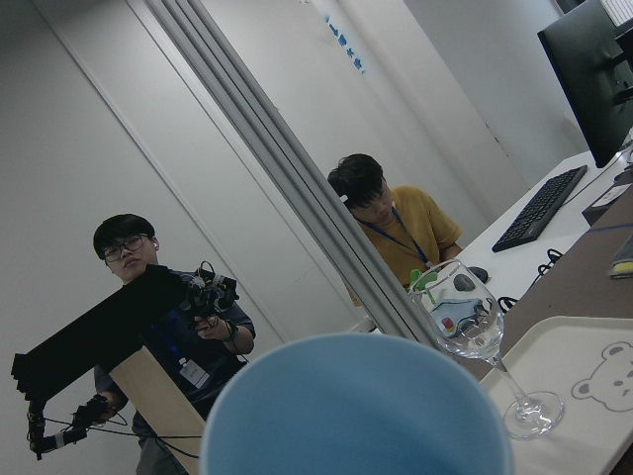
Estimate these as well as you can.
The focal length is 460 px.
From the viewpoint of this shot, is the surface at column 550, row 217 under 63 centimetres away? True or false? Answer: False
